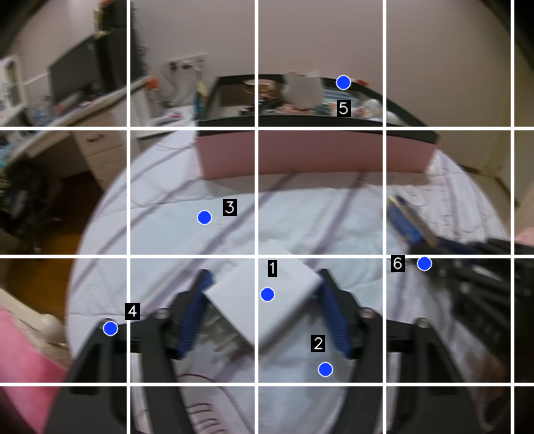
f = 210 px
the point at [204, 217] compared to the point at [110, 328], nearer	The point at [110, 328]
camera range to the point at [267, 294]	90 mm
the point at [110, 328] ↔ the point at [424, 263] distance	185 mm
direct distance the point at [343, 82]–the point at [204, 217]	369 mm
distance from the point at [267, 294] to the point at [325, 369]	53 mm
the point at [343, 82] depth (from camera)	311 mm
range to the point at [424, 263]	110 mm
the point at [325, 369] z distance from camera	82 mm
